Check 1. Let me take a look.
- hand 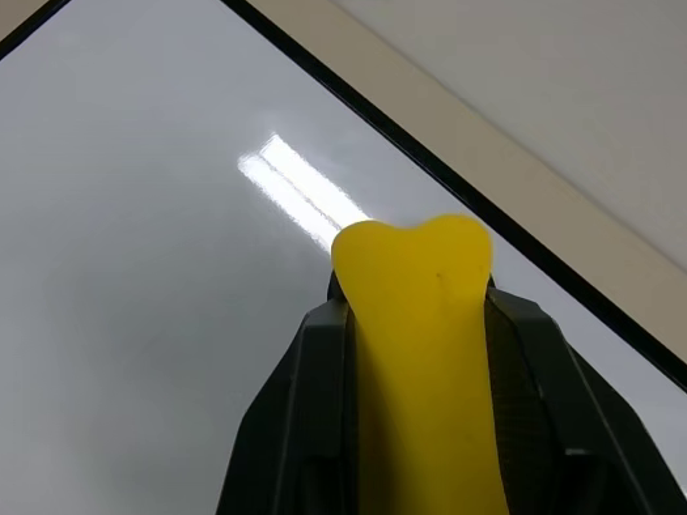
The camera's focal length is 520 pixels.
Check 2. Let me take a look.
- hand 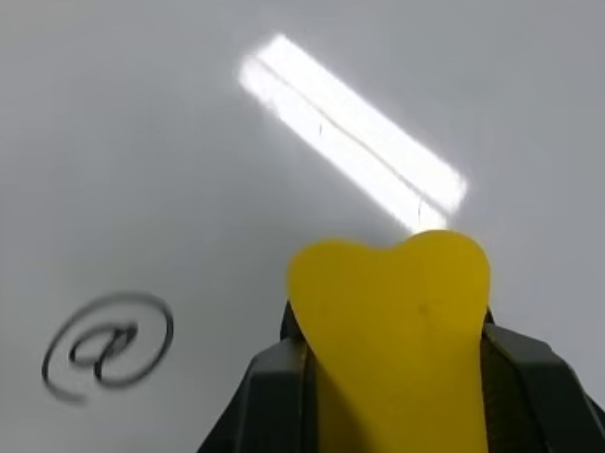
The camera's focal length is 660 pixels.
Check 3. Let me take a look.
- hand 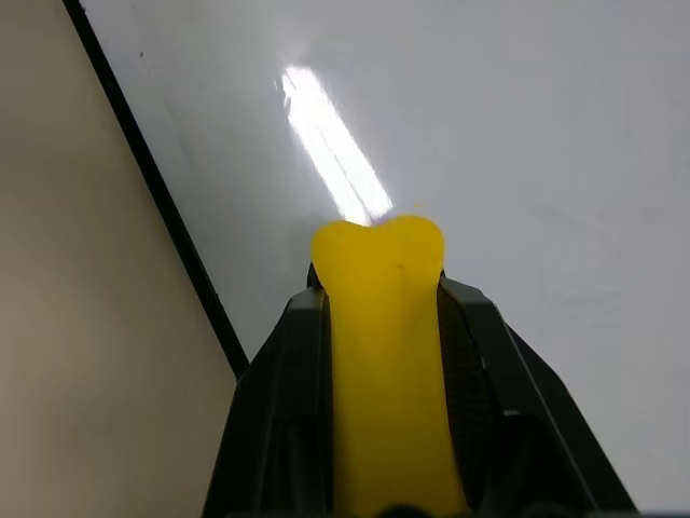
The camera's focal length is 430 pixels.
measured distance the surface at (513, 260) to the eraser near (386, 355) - 55 millimeters
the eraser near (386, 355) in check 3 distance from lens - 85 millimeters
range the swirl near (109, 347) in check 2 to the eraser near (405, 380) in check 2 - 90 millimeters
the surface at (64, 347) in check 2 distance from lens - 158 millimeters
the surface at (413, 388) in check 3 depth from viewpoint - 83 millimeters
